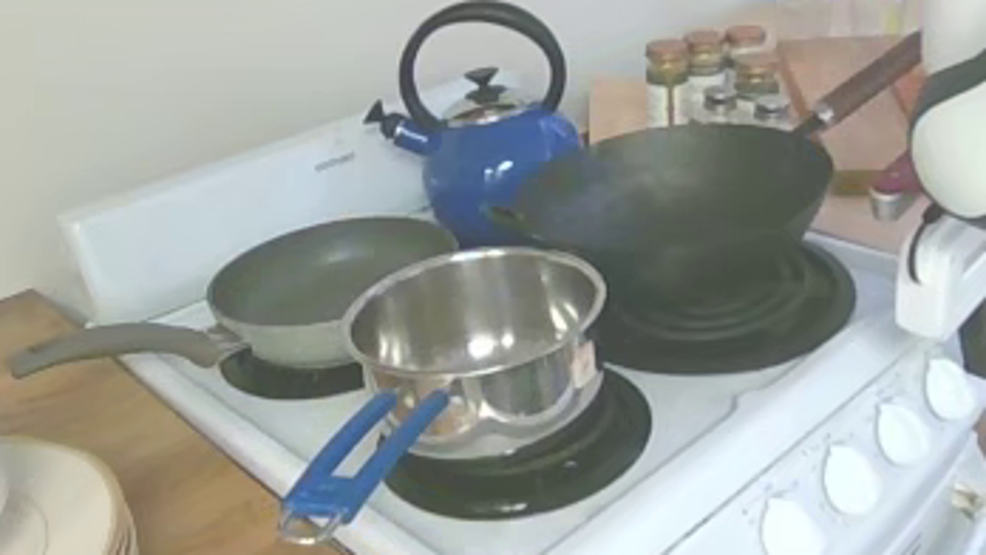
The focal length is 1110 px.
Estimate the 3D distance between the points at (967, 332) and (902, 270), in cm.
13.5
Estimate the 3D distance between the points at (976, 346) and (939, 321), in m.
0.127
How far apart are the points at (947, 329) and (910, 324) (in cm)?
2.3
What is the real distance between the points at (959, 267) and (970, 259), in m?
0.022
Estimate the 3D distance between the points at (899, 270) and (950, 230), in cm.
4.2
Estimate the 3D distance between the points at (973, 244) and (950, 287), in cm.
3.4
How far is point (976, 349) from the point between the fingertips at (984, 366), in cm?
2.8
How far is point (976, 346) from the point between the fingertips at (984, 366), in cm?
3.1
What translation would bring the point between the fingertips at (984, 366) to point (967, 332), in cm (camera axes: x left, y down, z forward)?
2.1, -3.0, -2.4
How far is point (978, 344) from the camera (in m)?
0.825
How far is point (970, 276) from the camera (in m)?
0.739
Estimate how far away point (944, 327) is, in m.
0.729
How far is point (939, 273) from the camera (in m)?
0.710
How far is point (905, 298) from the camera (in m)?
0.735
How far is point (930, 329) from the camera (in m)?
0.730
